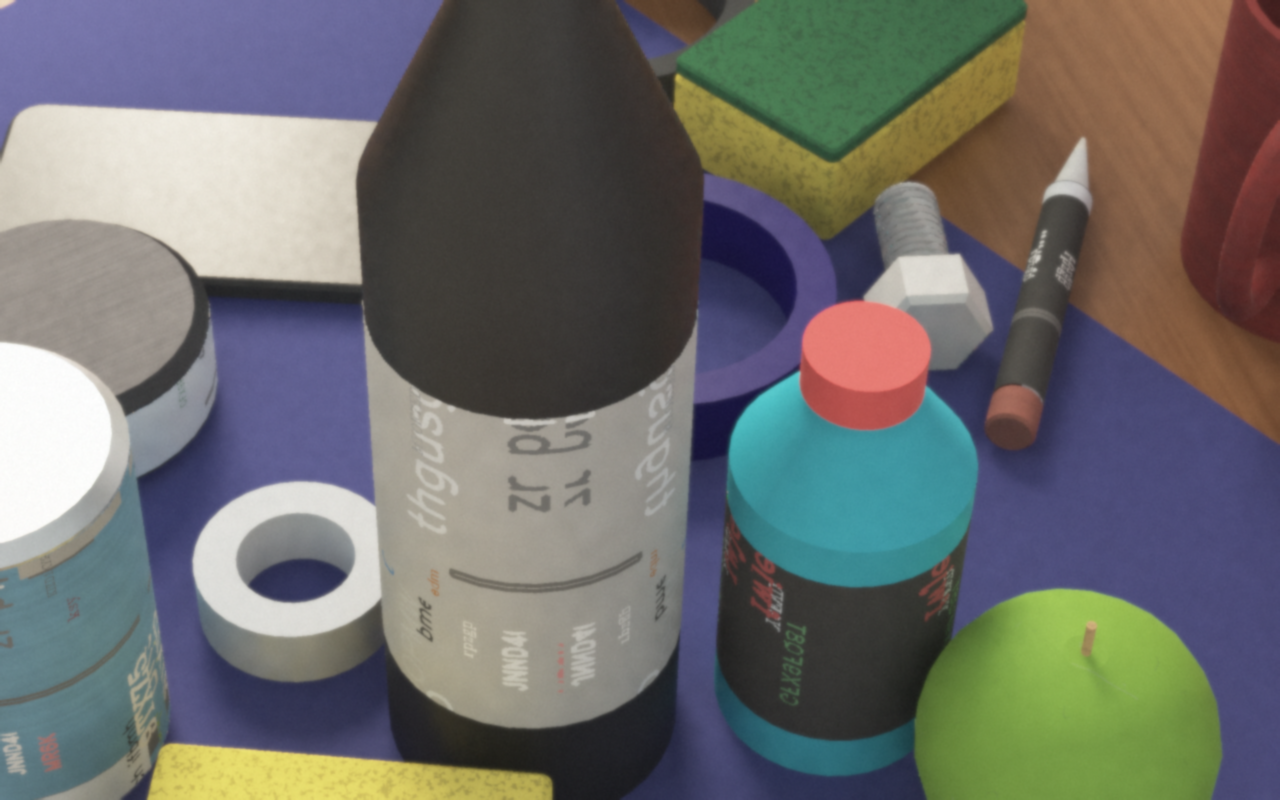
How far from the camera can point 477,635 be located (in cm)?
67.9

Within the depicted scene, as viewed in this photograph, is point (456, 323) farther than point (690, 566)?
No

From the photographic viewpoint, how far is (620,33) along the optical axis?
0.589 metres

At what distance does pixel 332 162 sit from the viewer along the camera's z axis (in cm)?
89.2

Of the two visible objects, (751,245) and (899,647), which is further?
(751,245)

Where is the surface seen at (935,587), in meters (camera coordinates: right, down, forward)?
(0.072, 0.046, 0.701)

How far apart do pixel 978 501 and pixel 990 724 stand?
5.49 inches

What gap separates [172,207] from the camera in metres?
0.876

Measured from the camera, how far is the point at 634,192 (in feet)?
1.958

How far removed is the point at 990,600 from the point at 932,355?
0.088m

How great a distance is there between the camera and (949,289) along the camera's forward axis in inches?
32.52

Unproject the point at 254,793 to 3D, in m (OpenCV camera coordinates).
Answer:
(-0.093, 0.095, 0.688)

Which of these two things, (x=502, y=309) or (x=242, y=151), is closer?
(x=502, y=309)

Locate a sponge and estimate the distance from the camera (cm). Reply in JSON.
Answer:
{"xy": [844, 94], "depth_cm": 87.4}

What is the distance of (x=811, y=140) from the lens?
2.822 ft

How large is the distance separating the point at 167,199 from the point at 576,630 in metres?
0.266

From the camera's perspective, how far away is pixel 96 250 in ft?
2.701

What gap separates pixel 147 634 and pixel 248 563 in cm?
7.3

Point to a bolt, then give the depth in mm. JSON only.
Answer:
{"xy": [927, 276], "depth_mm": 830}
